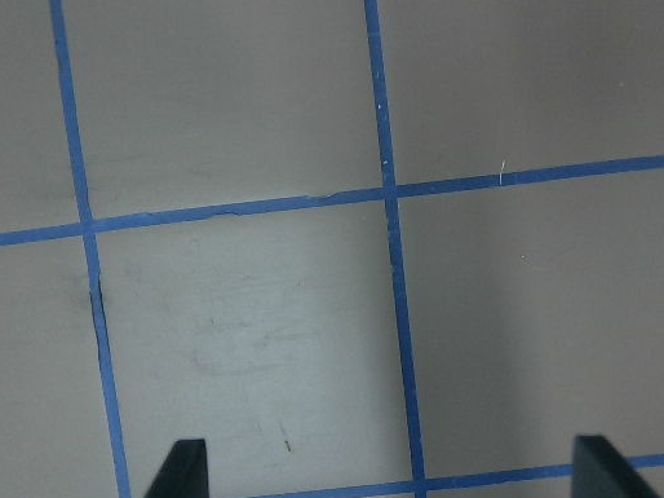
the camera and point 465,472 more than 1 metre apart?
nope
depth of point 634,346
roughly 0.472 metres
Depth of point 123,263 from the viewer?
roughly 0.478 metres
